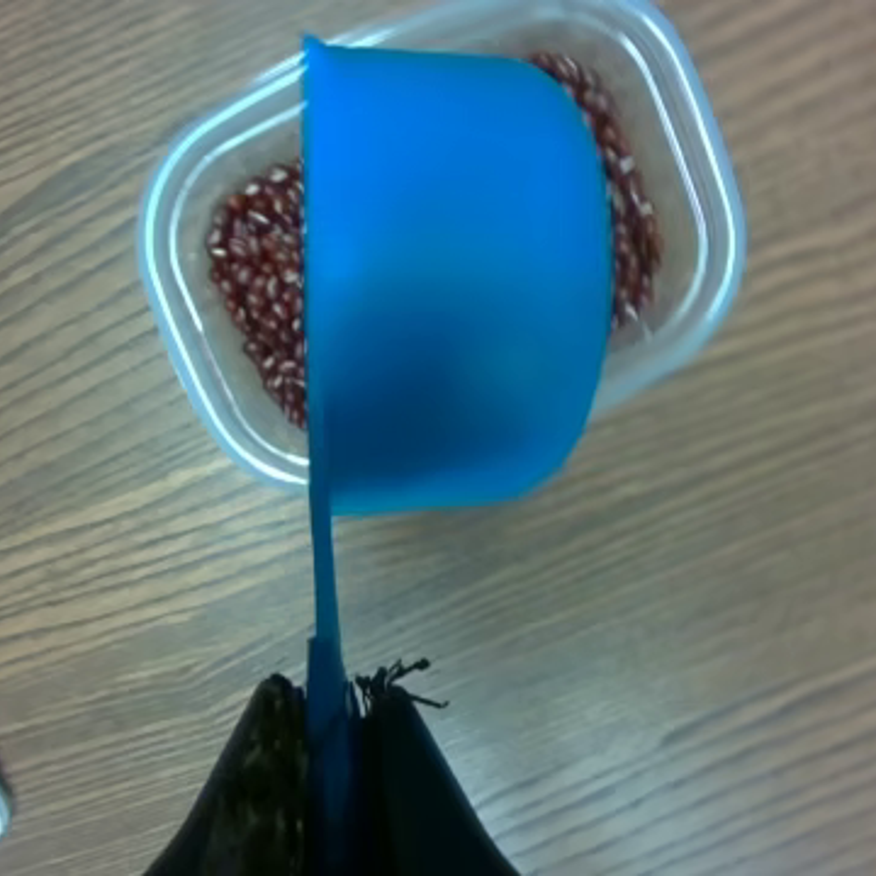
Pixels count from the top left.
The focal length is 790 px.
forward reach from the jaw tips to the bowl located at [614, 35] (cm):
16.2
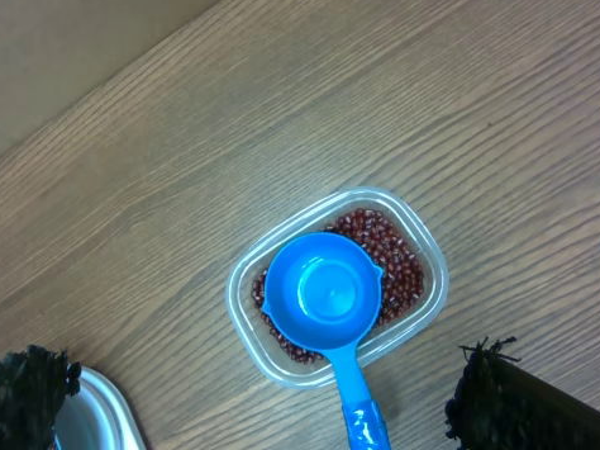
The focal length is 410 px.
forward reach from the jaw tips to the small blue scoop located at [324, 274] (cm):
20.7
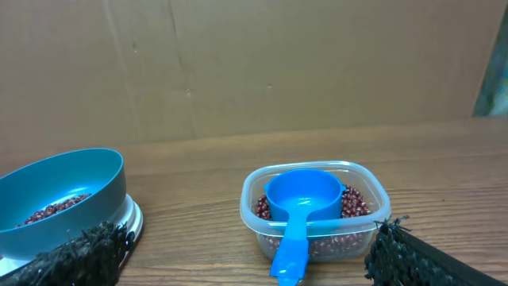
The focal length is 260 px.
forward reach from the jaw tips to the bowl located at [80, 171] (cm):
26.1
